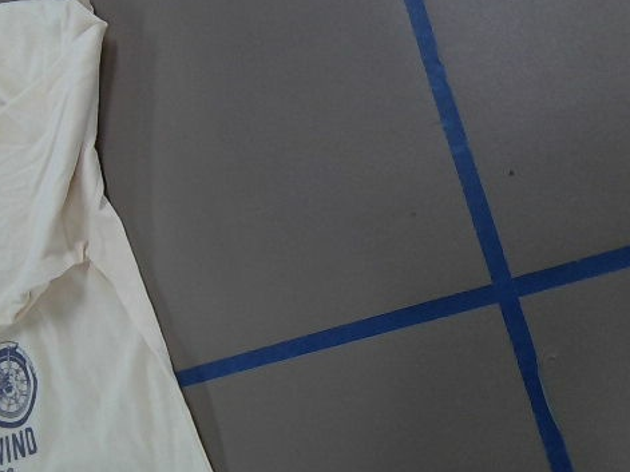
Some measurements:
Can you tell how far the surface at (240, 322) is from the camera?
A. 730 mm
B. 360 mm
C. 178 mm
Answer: B
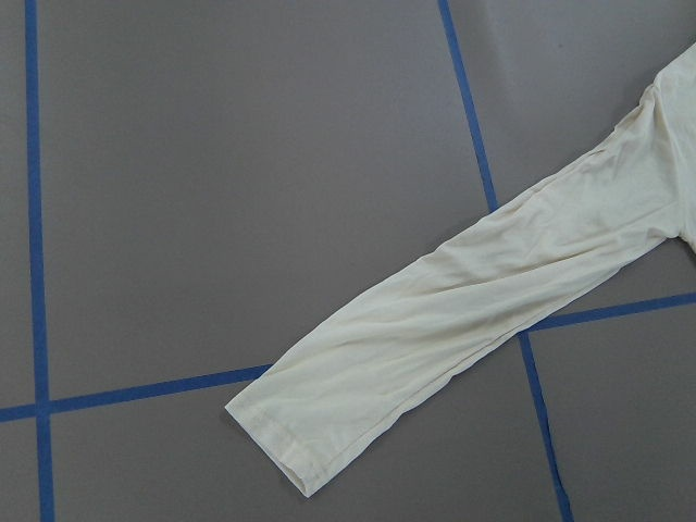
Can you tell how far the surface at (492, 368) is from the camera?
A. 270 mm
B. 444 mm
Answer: B
